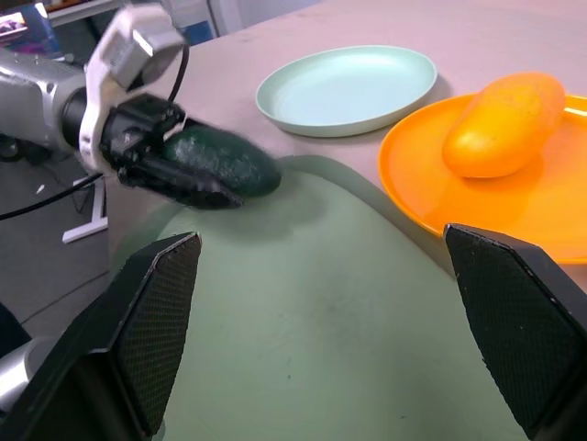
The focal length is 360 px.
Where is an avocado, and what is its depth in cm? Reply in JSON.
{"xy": [218, 152], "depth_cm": 24.8}
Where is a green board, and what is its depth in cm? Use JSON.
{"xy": [328, 334], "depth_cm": 19.9}
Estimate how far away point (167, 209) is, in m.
0.30
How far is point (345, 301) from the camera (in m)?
0.21
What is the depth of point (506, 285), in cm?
7.3
